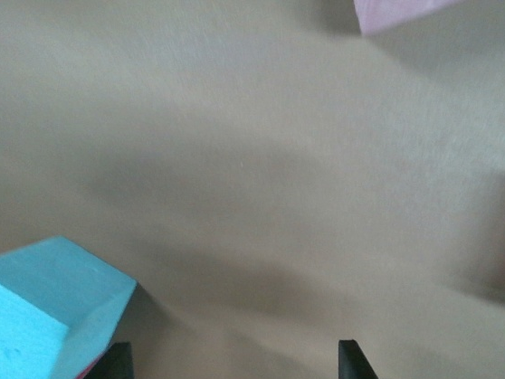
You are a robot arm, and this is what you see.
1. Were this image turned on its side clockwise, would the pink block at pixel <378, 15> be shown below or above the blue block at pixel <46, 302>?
below
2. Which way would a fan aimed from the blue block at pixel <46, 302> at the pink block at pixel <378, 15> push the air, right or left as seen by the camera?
right
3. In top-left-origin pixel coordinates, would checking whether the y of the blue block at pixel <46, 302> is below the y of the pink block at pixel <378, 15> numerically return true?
no
